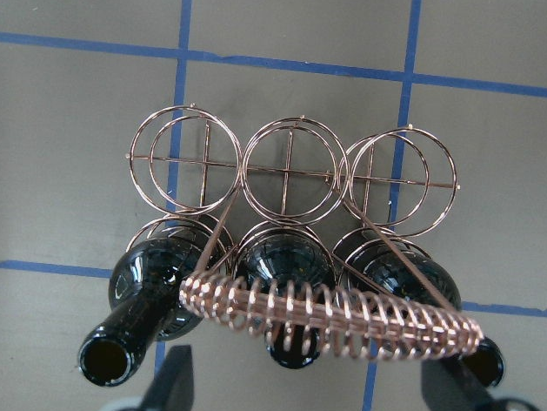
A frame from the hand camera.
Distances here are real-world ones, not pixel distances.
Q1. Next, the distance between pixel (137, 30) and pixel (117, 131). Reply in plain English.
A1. A straight line from pixel (137, 30) to pixel (117, 131) would be 10.6cm long.

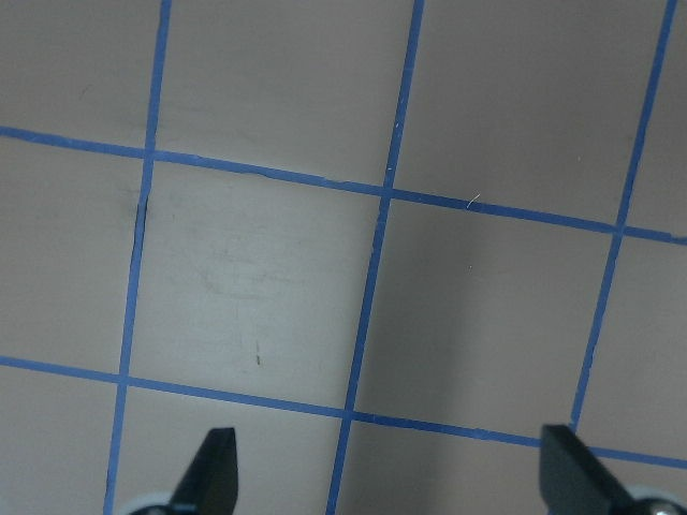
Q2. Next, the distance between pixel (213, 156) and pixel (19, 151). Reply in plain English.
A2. A straight line from pixel (213, 156) to pixel (19, 151) would be 19.5cm long.

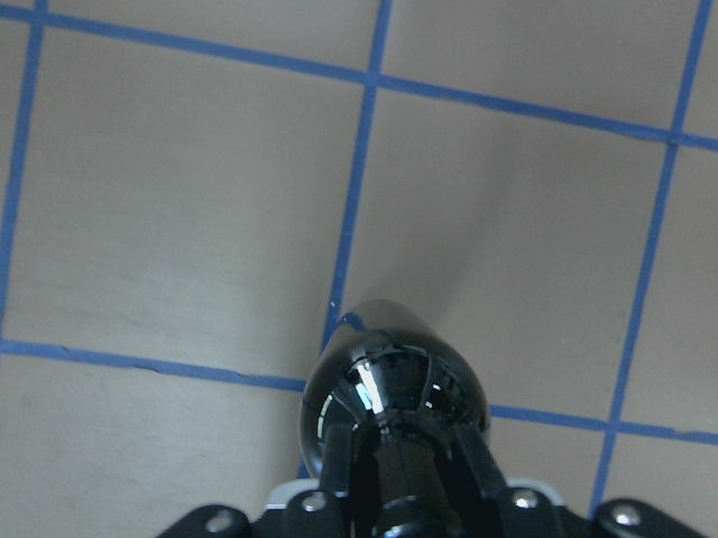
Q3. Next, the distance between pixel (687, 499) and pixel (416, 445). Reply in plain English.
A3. A straight line from pixel (687, 499) to pixel (416, 445) would be 41.4cm long.

